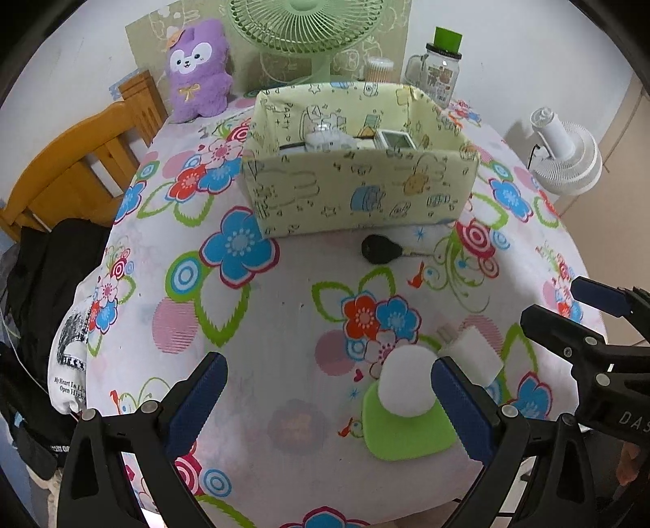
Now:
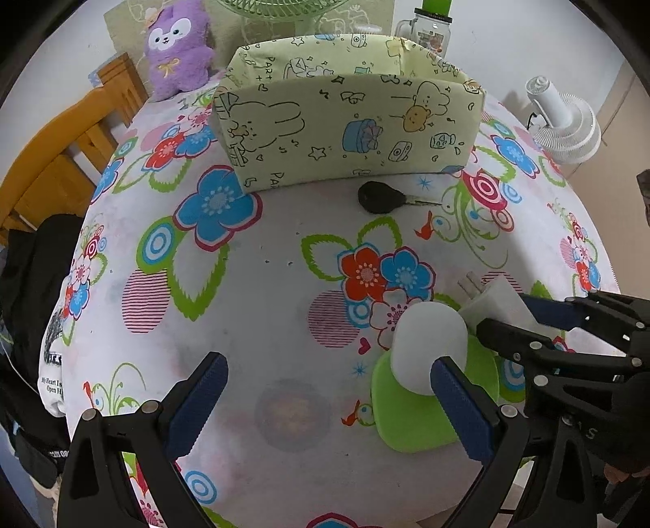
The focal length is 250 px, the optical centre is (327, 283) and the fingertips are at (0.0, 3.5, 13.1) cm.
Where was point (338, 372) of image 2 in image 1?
[336, 395]
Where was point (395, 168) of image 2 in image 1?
[395, 222]
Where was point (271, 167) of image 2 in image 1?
[288, 221]
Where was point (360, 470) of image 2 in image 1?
[349, 473]
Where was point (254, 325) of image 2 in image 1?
[271, 355]
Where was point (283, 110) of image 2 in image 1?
[302, 178]
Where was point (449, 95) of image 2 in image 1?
[445, 164]
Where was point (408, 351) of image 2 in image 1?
[391, 383]
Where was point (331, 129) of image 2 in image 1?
[341, 193]
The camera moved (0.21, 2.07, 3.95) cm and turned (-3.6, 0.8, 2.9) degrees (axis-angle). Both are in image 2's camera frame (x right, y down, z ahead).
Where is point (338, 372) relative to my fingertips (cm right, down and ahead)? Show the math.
In image 1: (336, 395)
Lens distortion: small
Corrected for the turn = (336, 395) rotated by (3.6, -0.8, -2.9) degrees = (337, 376)
Shift in y = 376 - 372 = 4 px, too small to triangulate
Depth: about 14.8 cm
Right of the camera: about 0.7 cm
Down from the camera: about 5.5 cm
Offset = (right, down, depth) - fingertips = (0.7, 5.5, 14.8) - (0.0, 3.5, 13.1) = (0.7, 2.0, 1.7) cm
Between the fingers? no
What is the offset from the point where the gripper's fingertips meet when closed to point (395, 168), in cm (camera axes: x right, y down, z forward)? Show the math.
In image 1: (395, 222)
Lens distortion: too large to triangulate
Depth: about 19.1 cm
Right of the camera: about 5.8 cm
Down from the camera: about -9.8 cm
Offset = (right, down, depth) - fingertips = (5.8, -9.8, 19.1) - (0.0, 3.5, 13.1) = (5.8, -13.3, 6.0) cm
Between the fingers? no
